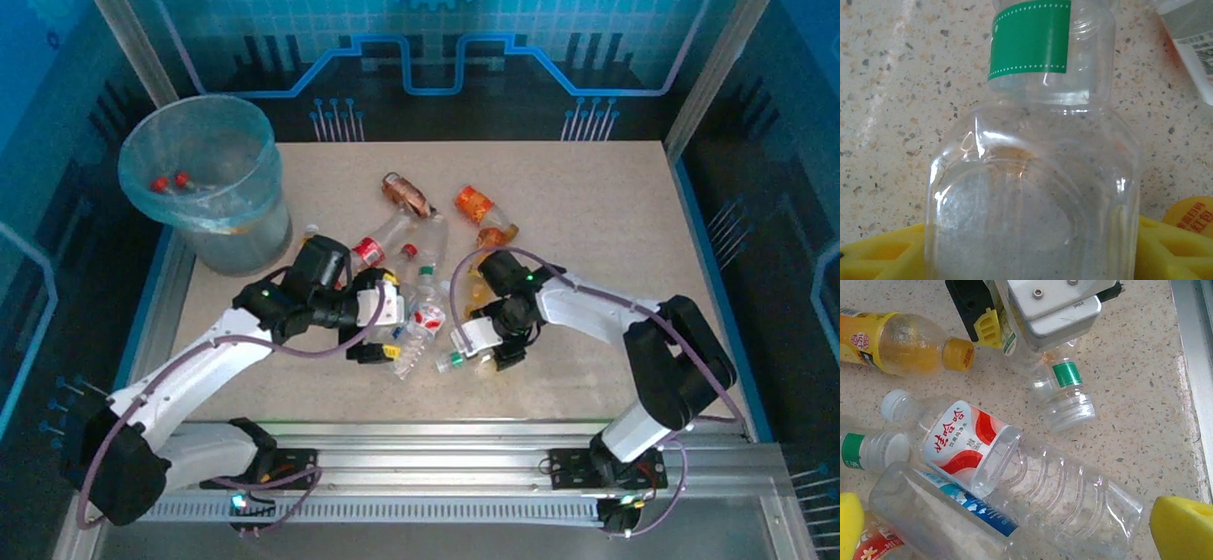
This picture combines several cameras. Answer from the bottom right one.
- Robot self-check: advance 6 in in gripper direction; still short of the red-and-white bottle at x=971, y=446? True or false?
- False.
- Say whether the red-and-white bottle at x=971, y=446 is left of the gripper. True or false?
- True.
